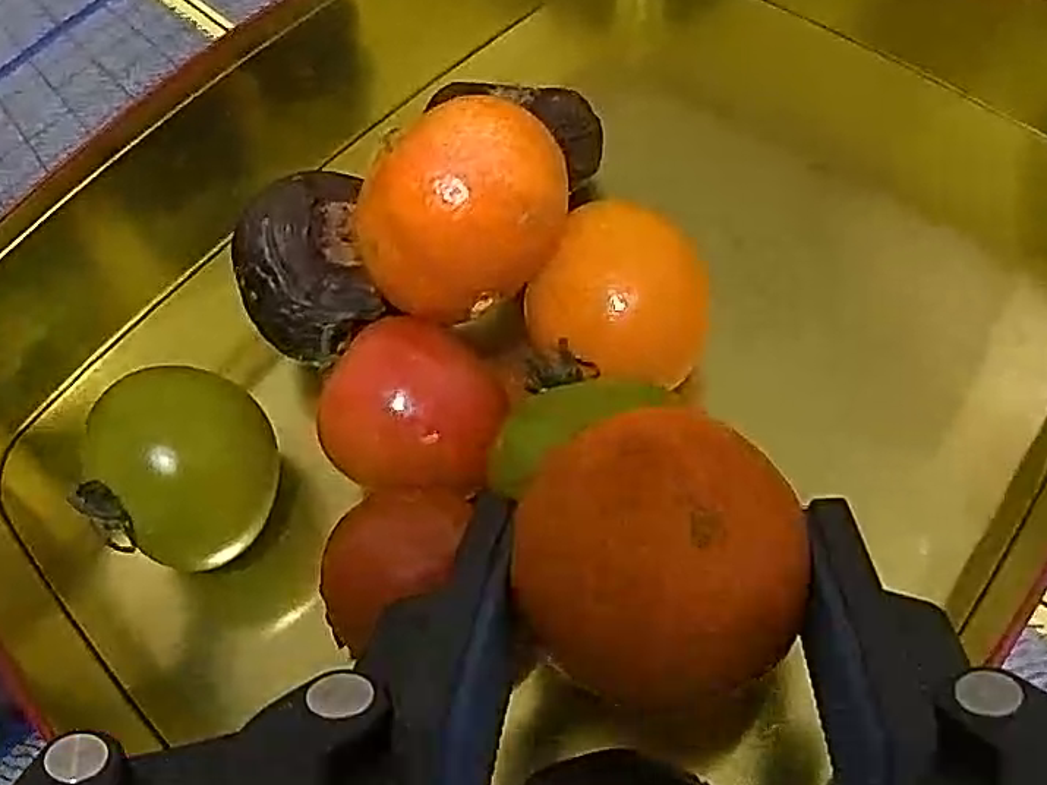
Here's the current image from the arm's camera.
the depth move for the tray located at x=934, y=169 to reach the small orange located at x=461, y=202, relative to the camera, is closer
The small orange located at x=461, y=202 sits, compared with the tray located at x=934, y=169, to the left in the photo.
